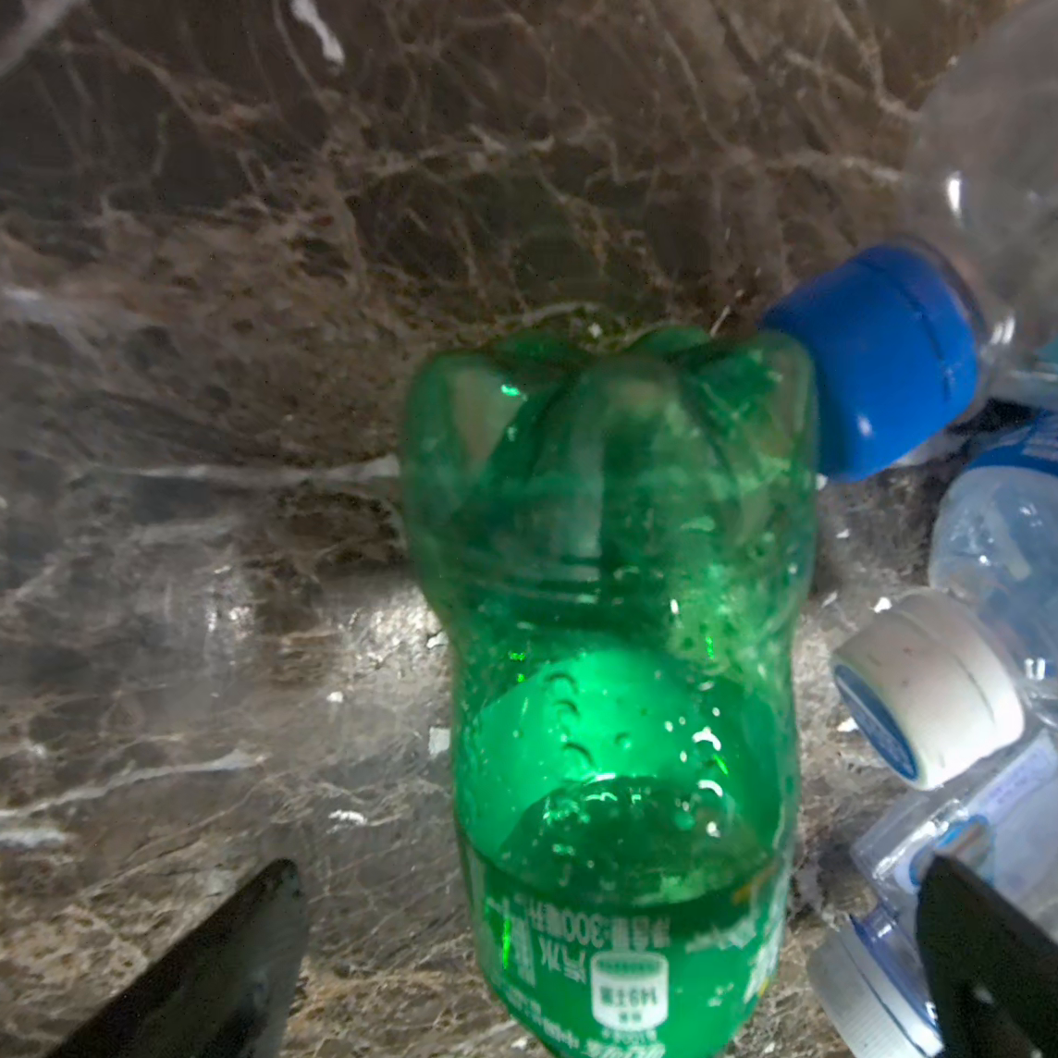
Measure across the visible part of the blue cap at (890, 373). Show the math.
Actual size ~ 2.8 cm
Edge pixels: (845, 263), (920, 444)
Apparent size = sqrt((920 - 845)**2 + (444 - 263)**2) = 196 px
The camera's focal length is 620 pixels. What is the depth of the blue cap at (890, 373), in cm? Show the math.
Depth = focal length * actual size / apparent size = 620 * 2.8 / 196 = 8.9 cm
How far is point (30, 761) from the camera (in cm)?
11.5
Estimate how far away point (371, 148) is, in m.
0.100
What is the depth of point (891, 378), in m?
0.088
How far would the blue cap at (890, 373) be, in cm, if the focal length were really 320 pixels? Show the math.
Depth = focal length * actual size / apparent size = 320 * 2.8 / 196 = 4.6 cm
